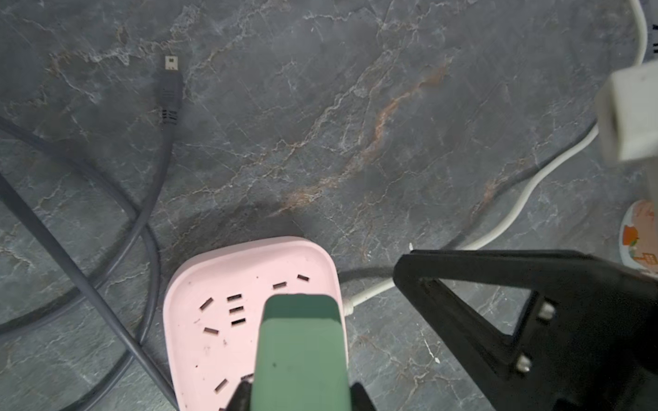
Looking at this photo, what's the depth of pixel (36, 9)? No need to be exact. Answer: 145 mm
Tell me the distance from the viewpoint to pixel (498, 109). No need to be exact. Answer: 275 mm
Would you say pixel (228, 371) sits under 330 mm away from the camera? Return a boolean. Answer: True
